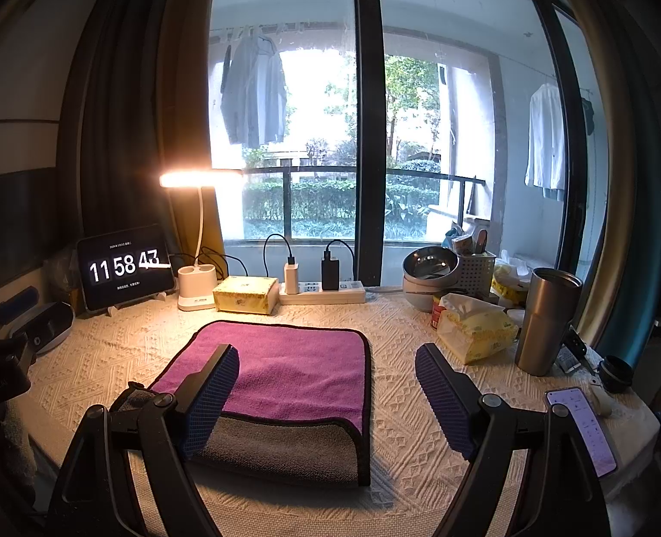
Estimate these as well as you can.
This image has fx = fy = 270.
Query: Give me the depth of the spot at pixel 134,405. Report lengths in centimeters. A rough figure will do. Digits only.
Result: 22
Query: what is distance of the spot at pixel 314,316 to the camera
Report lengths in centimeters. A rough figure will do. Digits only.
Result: 52
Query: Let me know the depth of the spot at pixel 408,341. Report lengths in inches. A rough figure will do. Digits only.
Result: 17
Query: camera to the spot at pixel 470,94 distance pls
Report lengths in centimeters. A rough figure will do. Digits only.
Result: 173
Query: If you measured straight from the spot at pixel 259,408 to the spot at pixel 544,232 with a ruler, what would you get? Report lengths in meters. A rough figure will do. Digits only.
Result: 2.55
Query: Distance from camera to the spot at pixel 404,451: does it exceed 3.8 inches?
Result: yes
